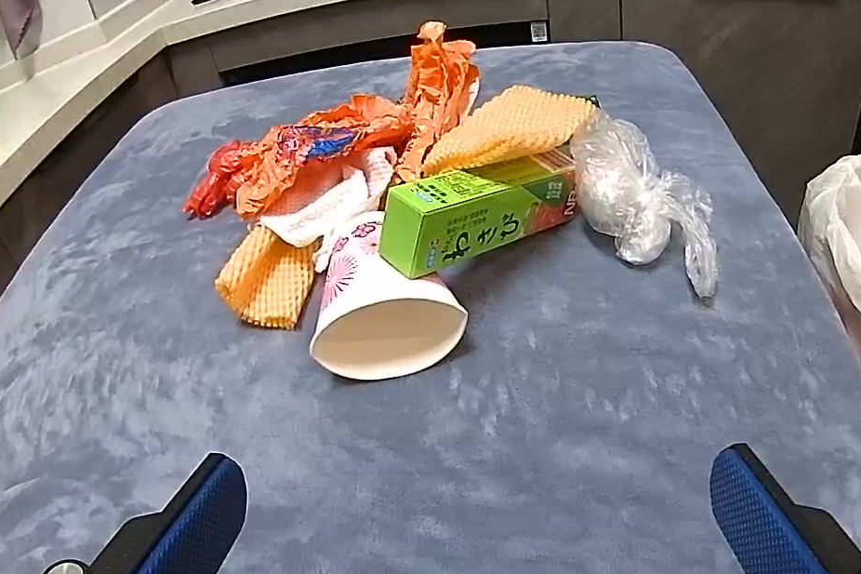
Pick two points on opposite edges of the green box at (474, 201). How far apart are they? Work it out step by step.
Actual size: about 4.6 cm
Edges: (466, 170), (488, 250)
Size in pixels = sqrt((488 - 466)^2 + (250 - 170)^2) = 83 px
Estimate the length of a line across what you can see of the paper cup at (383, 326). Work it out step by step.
Actual size: about 7.6 cm
Edges: (328, 264), (421, 369)
Size in pixels = sqrt((421 - 328)^2 + (369 - 264)^2) = 140 px
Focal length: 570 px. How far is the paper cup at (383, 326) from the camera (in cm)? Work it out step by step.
Depth = focal length * actual size / size in pixels = 570 * 7.6 / 140 = 30.9 cm
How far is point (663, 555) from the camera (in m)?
0.218
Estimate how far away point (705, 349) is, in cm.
29.6
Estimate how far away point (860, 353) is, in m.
0.329
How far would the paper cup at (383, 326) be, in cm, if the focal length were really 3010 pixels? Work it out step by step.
Depth = focal length * actual size / size in pixels = 3010 * 7.6 / 140 = 163.4 cm
